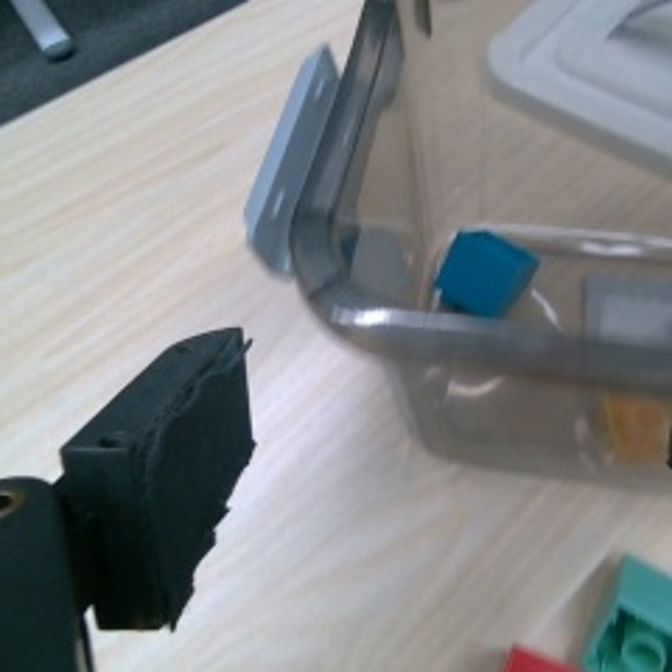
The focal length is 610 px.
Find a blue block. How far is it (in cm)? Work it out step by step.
Pixel: (488, 270)
Opposite edges: (446, 257), (518, 293)
Size in the image = sqrt((518 - 446)**2 + (293 - 257)**2) = 80 px
True size ~ 3.6 cm
Depth = focal length * true size / size in the image = 610 * 3.6 / 80 = 27.4 cm
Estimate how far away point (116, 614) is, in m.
0.071
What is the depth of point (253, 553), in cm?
23.8
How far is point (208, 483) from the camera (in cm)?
8.2
